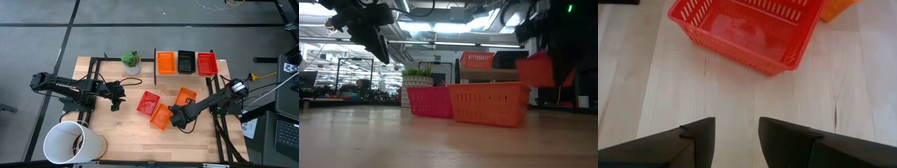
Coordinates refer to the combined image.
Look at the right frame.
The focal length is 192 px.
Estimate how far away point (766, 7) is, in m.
0.277
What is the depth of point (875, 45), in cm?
25.9
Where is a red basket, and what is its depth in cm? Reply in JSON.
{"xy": [751, 25], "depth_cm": 27.8}
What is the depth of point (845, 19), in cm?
27.4
